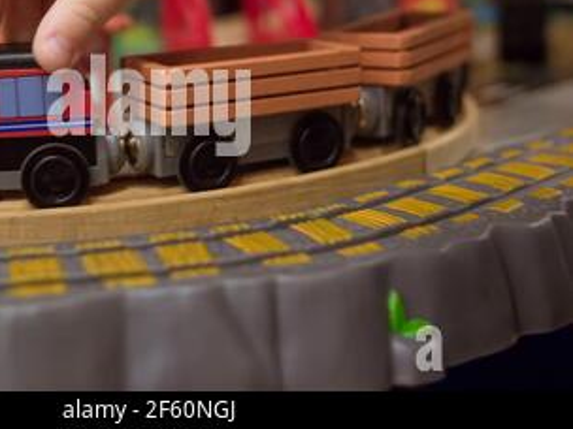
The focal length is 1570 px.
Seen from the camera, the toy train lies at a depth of 49 centimeters.
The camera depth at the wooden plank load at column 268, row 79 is 50 centimeters.
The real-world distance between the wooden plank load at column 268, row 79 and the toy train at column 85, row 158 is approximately 6 centimeters.
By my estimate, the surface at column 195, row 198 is 49 centimeters from the camera.
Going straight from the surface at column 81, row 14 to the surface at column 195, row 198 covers 7 centimeters.
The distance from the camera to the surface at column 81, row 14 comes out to 47 centimeters.
